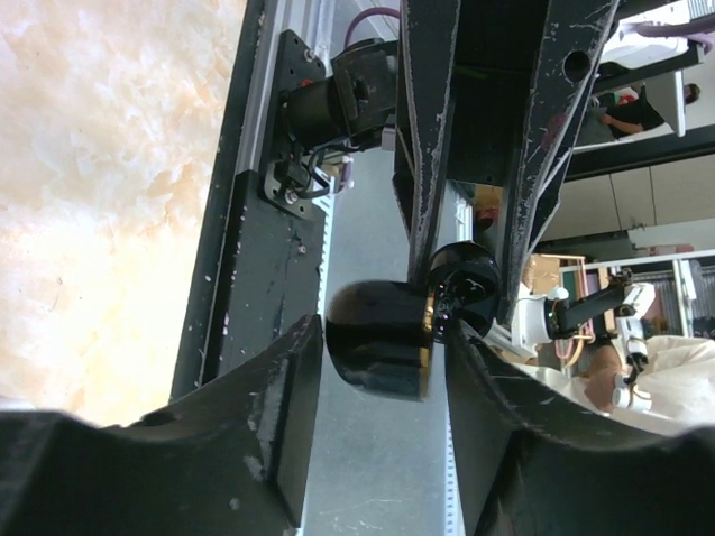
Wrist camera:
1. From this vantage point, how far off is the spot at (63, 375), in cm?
approx. 29.4 cm
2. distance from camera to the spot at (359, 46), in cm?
approx. 41.2 cm
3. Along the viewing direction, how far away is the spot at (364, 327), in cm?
approx. 12.5 cm
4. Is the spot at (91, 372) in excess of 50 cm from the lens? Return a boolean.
false
